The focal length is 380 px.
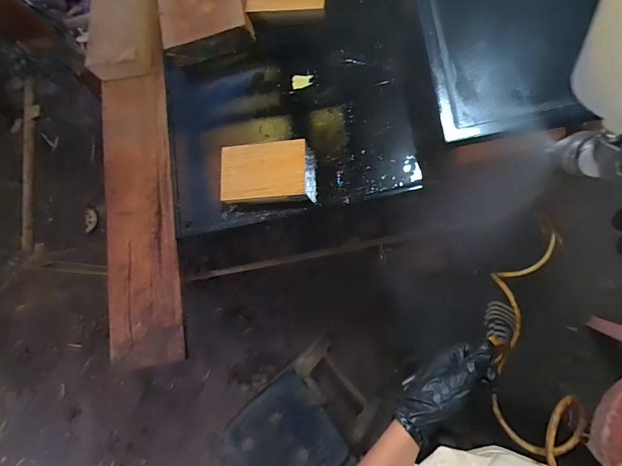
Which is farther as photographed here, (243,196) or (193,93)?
(193,93)

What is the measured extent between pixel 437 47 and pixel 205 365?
1377 mm

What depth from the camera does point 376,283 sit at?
1.492 meters

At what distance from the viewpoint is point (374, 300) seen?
148.5cm

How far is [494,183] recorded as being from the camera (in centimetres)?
135.2

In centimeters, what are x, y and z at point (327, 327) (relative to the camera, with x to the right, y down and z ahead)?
(7.2, 38.6, 153.6)

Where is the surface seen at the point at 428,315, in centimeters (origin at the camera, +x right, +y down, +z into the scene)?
(45.3, 31.6, 141.3)

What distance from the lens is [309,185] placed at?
0.707 metres

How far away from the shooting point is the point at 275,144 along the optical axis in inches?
27.62

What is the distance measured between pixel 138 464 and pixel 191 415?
0.293 m

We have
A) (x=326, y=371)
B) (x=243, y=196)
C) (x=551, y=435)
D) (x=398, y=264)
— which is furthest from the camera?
(x=398, y=264)

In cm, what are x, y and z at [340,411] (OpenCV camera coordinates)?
(10.6, 62.1, 130.0)

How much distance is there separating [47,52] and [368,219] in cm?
110.8

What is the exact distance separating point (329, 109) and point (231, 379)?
46.54 inches

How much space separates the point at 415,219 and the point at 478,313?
1.384 ft

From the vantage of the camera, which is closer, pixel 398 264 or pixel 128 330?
pixel 128 330

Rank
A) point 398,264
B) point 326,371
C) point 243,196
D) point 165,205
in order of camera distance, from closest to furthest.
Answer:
point 243,196 < point 165,205 < point 326,371 < point 398,264

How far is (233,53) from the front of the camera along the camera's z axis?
809mm

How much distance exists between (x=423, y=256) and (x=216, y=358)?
90.4 centimetres

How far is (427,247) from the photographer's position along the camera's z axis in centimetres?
144.4

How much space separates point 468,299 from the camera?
1369mm

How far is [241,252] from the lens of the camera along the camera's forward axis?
1.493m

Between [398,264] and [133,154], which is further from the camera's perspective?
[398,264]
